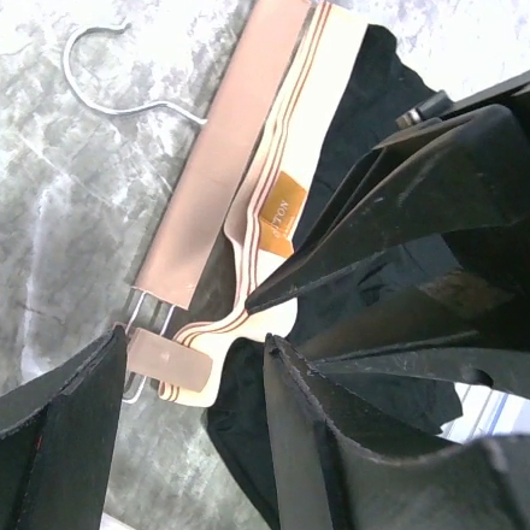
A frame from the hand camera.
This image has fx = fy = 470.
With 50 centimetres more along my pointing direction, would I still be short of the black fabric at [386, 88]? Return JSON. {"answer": false}
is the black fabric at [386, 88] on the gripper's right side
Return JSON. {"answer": true}
